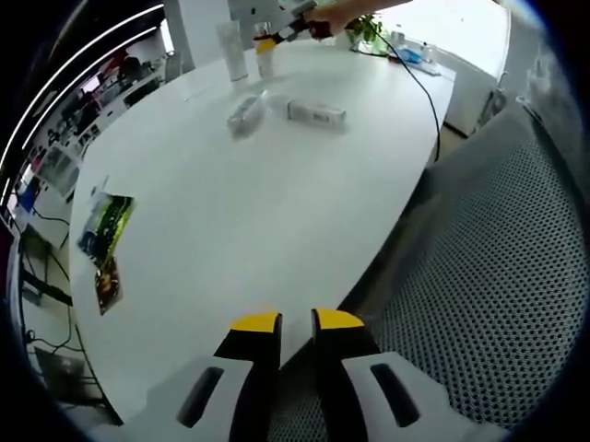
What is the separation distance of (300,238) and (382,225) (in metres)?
0.077

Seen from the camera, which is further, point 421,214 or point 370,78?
point 370,78

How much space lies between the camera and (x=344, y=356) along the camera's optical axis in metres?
0.060

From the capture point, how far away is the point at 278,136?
0.816 ft

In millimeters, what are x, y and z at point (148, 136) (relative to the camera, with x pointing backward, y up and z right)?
(-314, 190, -336)

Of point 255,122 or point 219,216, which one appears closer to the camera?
point 219,216

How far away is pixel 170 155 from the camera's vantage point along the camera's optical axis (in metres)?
0.255

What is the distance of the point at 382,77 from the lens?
16.30 inches

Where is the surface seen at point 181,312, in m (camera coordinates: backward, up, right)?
(-0.136, -0.081, -0.103)

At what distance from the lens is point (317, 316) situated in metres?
0.094

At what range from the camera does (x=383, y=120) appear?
0.270 metres

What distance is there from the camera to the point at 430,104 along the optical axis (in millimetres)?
330

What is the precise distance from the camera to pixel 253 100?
26.2 centimetres

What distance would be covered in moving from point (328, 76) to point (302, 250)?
465 mm

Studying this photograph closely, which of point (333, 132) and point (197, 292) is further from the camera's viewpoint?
point (333, 132)

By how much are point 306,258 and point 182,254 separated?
4.73 inches

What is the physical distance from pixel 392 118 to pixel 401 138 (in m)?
0.064
